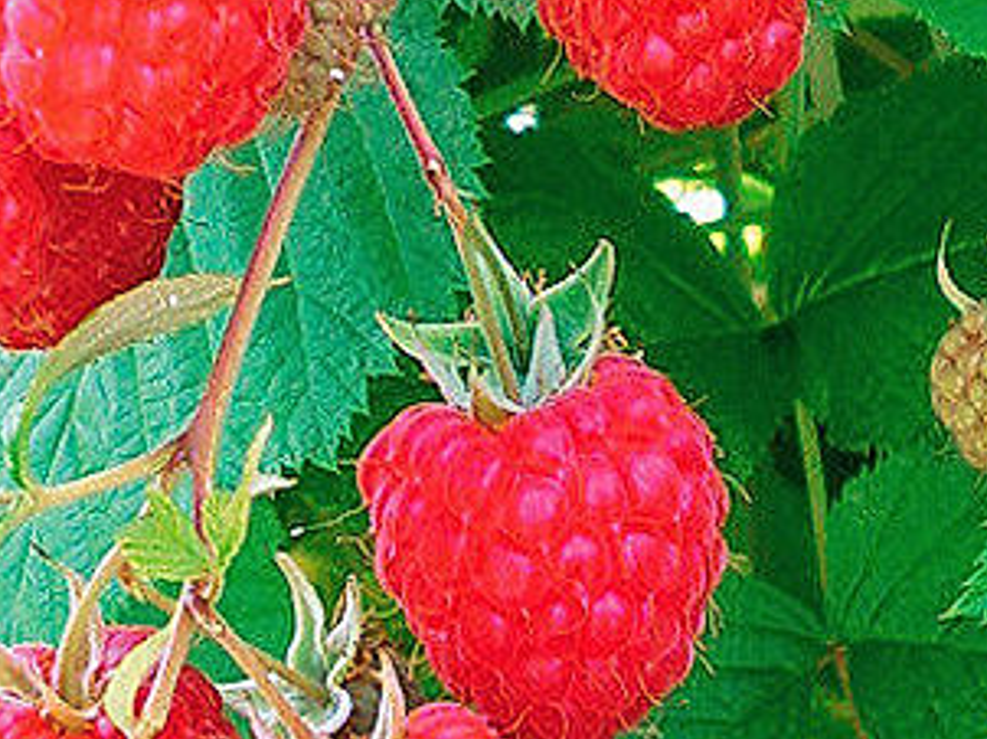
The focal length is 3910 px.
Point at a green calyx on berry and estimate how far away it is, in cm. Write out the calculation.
Pixel: (514, 331)
Edges: (423, 367), (612, 289)
Span in pixels = sqrt((612 - 423)**2 + (367 - 289)**2) = 204 px
Actual span ~ 1.2 cm
Distance = focal length * actual span / span in pixels = 3910 * 1.2 / 204 = 23.0 cm
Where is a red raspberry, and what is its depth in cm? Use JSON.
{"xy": [553, 550], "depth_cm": 21.2}
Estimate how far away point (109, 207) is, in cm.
20.5
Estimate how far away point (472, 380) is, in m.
0.22
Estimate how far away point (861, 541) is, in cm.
29.1
